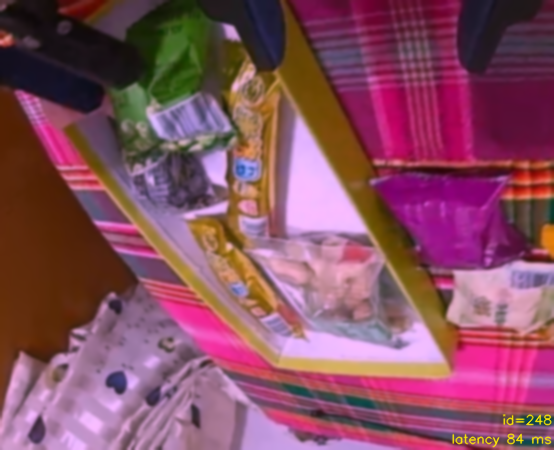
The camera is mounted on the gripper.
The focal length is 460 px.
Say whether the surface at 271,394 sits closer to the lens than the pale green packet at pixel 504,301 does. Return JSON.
{"answer": false}

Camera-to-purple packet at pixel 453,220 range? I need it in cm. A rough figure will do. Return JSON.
{"answer_cm": 18}

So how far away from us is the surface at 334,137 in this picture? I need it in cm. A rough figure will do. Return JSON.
{"answer_cm": 18}

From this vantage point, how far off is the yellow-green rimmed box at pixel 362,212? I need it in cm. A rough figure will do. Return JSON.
{"answer_cm": 19}

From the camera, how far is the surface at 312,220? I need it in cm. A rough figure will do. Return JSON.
{"answer_cm": 25}

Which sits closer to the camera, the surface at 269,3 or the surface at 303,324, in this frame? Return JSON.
{"answer": "surface at 269,3"}

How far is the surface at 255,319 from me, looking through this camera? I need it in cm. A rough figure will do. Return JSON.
{"answer_cm": 35}

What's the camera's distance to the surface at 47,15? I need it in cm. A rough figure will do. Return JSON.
{"answer_cm": 13}

